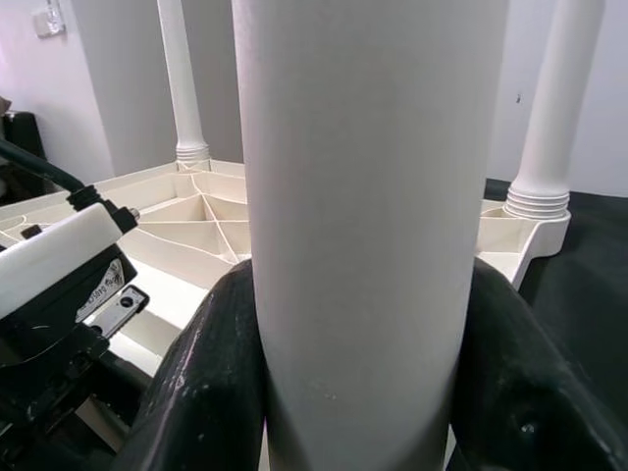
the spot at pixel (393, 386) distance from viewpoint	5.8 cm.
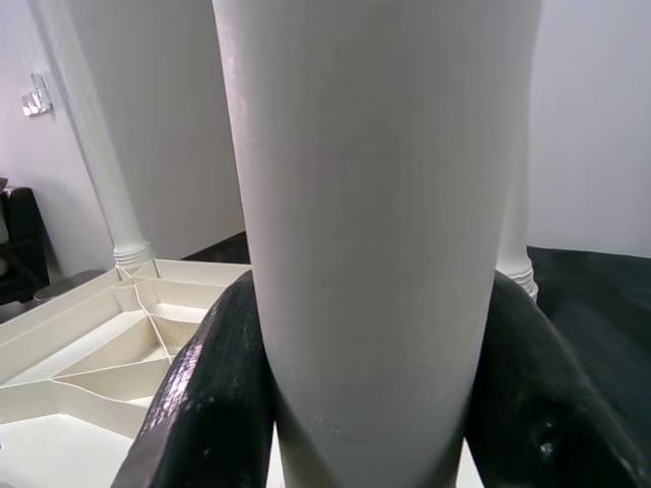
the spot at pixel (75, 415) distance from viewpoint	29.9 cm.
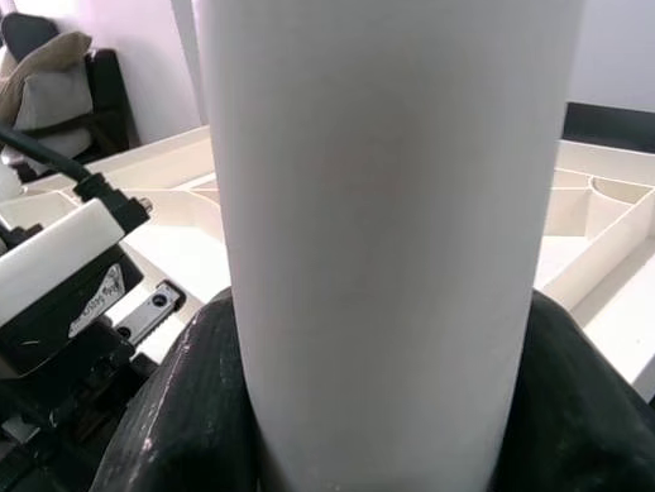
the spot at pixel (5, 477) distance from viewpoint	16.8 cm.
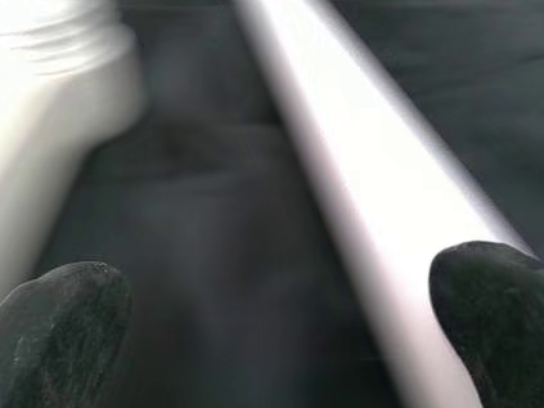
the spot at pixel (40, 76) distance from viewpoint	20.7 cm.
